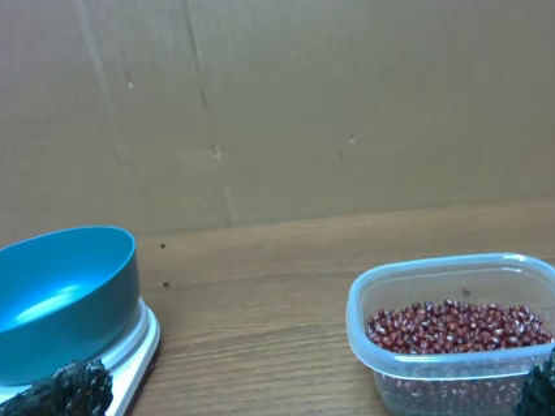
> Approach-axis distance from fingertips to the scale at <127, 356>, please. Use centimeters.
20.6
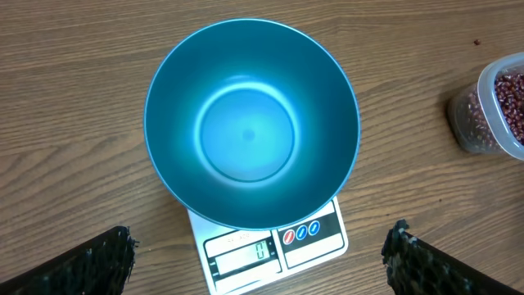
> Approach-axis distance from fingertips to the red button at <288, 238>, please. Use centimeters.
13.3
